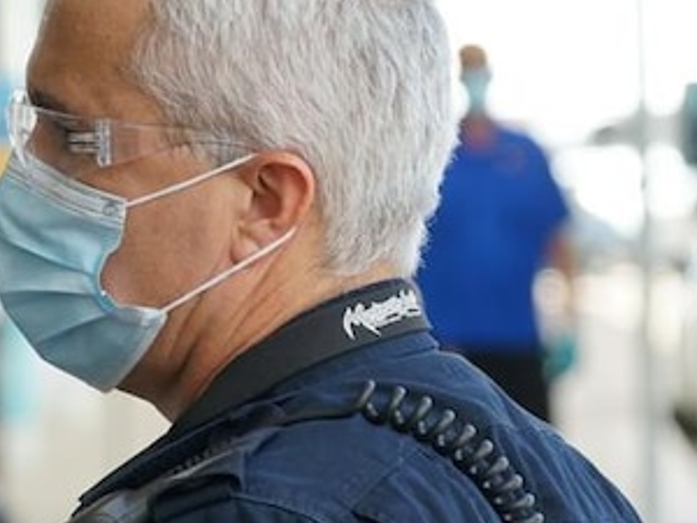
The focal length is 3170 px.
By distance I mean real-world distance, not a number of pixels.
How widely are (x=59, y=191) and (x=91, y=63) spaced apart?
127 mm

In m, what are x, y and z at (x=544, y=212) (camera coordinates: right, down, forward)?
(0.64, -0.16, 10.38)

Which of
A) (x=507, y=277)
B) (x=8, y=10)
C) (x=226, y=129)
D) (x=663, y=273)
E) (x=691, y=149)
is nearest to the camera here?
(x=226, y=129)

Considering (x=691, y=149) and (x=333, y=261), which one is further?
(x=691, y=149)

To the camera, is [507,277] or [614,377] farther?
[614,377]

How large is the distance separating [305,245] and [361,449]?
0.23 meters

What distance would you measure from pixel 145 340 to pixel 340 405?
0.25 metres

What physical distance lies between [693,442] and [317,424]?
20.9 metres

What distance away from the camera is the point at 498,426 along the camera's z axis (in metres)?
2.28

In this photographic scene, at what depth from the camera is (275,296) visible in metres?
2.33

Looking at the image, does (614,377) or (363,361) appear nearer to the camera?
(363,361)

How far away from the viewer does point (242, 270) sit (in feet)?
7.60

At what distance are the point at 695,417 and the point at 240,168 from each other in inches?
785

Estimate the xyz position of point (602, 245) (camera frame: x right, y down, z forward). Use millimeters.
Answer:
(3936, -250, 49395)

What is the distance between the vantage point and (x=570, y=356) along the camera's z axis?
1309 centimetres

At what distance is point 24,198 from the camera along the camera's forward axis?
246 centimetres

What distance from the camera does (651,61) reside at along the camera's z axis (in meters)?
10.6

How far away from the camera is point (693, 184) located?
19926mm

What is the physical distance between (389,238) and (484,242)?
7.99 meters

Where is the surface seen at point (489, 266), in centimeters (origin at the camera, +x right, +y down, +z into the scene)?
(46, 2, 1034)

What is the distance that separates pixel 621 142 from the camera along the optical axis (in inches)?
705

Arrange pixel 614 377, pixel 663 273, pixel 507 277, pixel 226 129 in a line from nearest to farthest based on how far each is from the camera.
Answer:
pixel 226 129, pixel 507 277, pixel 614 377, pixel 663 273

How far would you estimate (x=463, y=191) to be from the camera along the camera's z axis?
10323 mm
